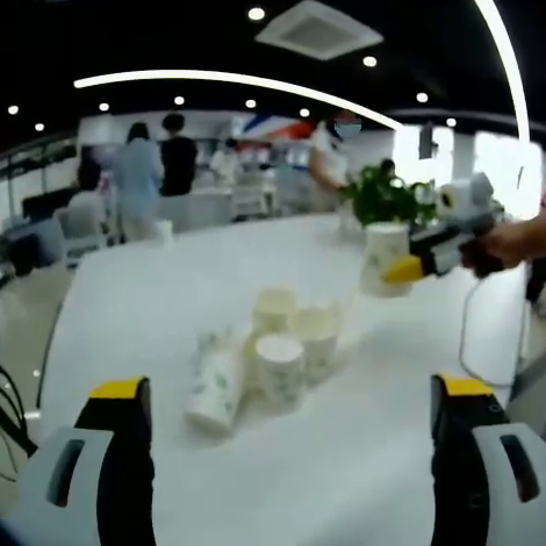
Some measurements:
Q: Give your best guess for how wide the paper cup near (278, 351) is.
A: The paper cup near (278, 351) is roughly 2.0 inches across.
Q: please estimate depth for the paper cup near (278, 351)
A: Relative to the camera, the paper cup near (278, 351) sits at a depth of 10.3 inches.
